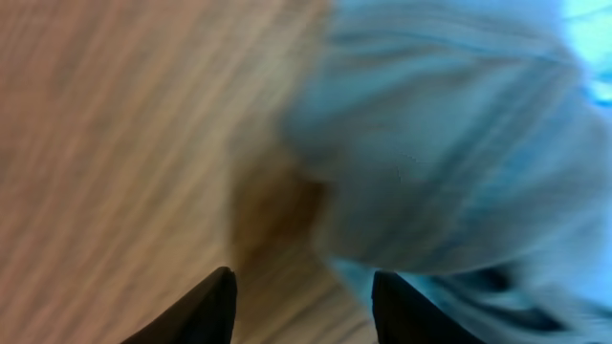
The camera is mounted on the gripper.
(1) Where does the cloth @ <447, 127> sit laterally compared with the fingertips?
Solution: Maybe 4.4cm to the right.
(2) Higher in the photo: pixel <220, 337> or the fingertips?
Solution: In the photo, the fingertips appear higher than pixel <220, 337>.
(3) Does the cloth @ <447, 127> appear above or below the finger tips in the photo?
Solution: In the photo, the cloth @ <447, 127> is above the finger tips.
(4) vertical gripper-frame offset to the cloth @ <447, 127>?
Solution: Go 4.4cm up.
